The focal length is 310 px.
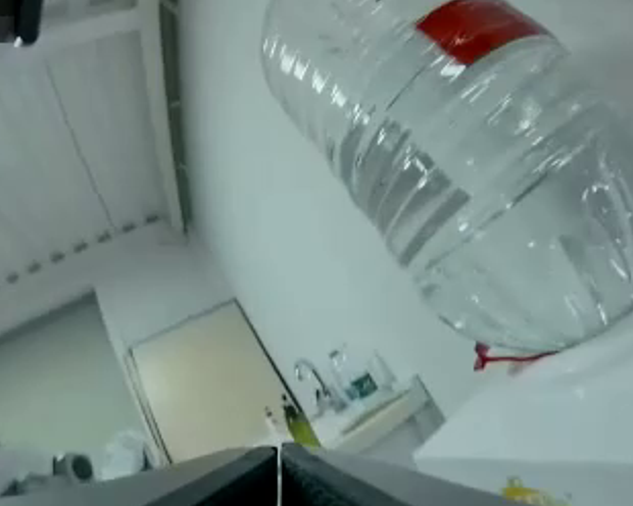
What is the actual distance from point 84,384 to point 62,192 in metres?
1.594

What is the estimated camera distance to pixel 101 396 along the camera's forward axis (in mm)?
1987

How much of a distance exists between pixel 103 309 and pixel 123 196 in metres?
0.989

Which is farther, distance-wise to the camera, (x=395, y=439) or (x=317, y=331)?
(x=317, y=331)

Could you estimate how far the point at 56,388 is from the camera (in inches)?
75.32

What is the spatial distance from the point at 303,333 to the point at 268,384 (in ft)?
2.730

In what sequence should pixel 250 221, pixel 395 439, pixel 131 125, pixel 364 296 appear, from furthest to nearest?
pixel 131 125, pixel 250 221, pixel 364 296, pixel 395 439

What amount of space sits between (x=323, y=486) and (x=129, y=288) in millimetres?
2815

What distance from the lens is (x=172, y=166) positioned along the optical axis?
210.3 cm

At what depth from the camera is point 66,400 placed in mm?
1891

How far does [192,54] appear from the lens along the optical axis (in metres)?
1.365

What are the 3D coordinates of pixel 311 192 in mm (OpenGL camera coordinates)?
(-14, 185, -946)

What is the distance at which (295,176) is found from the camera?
98.8cm

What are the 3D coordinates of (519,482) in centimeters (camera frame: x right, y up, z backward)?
(13.8, -14.4, -15.3)

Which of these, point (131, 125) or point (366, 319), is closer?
point (366, 319)

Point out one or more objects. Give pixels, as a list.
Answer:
- bottle [482, 156]

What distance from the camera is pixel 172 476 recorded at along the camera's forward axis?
64mm

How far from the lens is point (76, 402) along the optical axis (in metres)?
1.907
